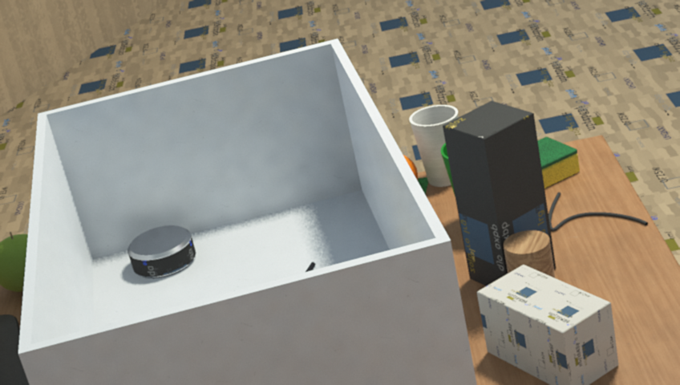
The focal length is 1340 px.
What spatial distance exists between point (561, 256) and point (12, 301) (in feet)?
2.353

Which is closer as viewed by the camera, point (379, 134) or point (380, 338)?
point (380, 338)

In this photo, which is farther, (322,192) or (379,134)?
(322,192)

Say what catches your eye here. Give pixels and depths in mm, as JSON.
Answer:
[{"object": "can", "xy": [161, 252], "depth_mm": 1715}]

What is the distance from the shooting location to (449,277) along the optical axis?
1.234 m

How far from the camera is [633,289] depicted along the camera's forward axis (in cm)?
149.2

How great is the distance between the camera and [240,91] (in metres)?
1.751

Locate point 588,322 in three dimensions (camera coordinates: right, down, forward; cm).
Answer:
(24.7, 12.9, 132.7)

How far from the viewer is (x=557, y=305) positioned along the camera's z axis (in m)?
1.353

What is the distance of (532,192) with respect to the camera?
4.943 ft

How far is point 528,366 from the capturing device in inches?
54.52

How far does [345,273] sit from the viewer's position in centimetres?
121.4

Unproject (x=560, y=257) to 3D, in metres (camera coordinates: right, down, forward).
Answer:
(0.261, 0.076, 1.586)

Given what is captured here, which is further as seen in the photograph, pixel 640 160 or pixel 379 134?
pixel 640 160

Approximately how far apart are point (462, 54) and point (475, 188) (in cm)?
289.9

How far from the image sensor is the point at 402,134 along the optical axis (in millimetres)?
3880

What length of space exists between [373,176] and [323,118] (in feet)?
0.570

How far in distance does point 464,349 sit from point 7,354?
2.054 ft
